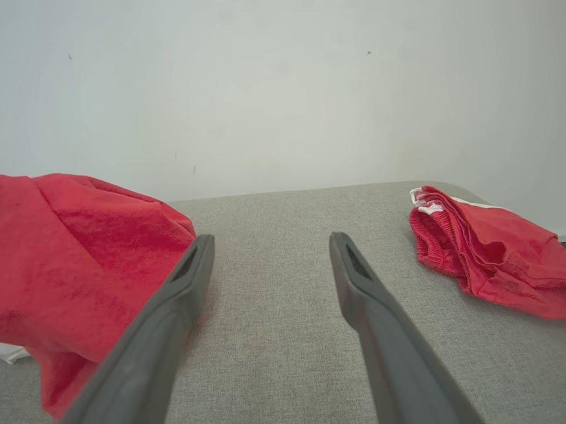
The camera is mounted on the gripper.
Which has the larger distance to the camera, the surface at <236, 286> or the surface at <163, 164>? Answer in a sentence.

Of the surface at <236, 286> and the surface at <163, 164>, the camera is farther from the surface at <163, 164>.

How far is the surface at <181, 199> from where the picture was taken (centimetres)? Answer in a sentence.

From the lens, the surface at <181, 199> is about 68.8 cm away.

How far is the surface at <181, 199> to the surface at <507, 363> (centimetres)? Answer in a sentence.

distance from the surface at <181, 199> to the surface at <507, 363> is roughly 65.1 cm

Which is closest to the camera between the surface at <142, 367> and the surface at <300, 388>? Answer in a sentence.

Between the surface at <142, 367> and the surface at <300, 388>, the one more in the foreground is the surface at <142, 367>.

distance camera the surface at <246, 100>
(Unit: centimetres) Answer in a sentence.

The depth at the surface at <246, 100> is 61.2 cm.

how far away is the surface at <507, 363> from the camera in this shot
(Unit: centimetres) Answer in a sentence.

The surface at <507, 363> is at a depth of 19.8 cm.

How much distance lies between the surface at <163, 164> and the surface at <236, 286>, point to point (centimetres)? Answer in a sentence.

The straight-line distance between the surface at <163, 164> and the surface at <236, 286> is 47.2 cm.

